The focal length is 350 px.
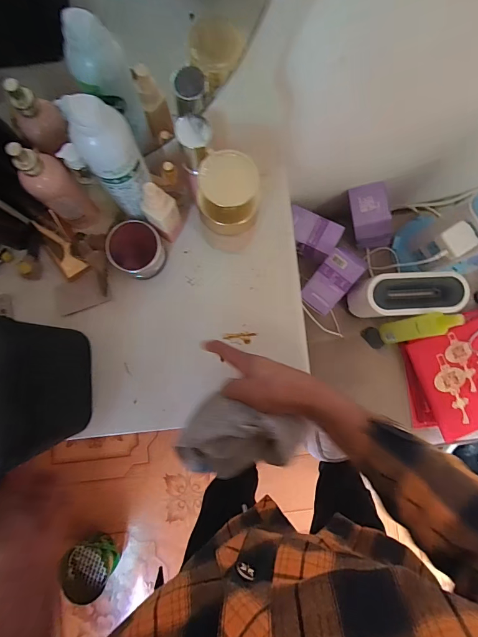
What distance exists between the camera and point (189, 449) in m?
0.436

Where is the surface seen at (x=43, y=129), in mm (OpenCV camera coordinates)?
(-241, -233, 437)

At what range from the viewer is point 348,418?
35.1 cm

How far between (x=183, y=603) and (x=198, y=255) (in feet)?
1.449

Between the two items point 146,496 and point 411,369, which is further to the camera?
point 146,496

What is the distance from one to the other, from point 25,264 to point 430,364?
31.91 inches

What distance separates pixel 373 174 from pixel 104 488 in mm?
1358

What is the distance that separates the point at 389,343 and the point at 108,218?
648mm

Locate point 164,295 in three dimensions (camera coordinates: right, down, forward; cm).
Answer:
(-11.8, -3.7, 56.0)

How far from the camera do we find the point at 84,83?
14.50 inches

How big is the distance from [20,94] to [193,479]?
122.7 cm

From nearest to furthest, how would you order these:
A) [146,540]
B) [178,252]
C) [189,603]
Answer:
[189,603] < [178,252] < [146,540]

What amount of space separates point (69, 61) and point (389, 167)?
794mm

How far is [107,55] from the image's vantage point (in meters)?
0.368

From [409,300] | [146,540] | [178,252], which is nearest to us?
[178,252]

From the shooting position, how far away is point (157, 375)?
1.780ft

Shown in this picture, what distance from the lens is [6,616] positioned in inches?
13.26

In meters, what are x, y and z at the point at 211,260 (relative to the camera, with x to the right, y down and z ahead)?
(-0.043, -0.092, 0.565)

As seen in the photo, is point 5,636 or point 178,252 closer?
point 5,636

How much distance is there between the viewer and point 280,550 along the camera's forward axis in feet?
0.862

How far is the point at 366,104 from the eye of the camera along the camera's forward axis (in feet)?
2.782

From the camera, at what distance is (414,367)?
791 millimetres
